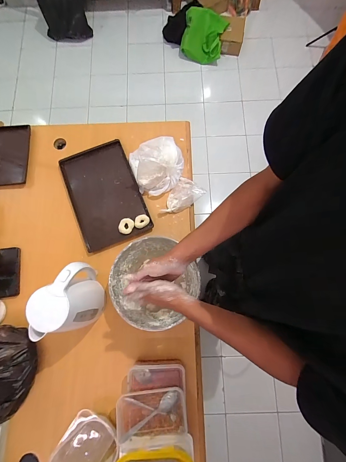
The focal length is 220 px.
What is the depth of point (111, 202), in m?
0.80
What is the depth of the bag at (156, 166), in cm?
78.2
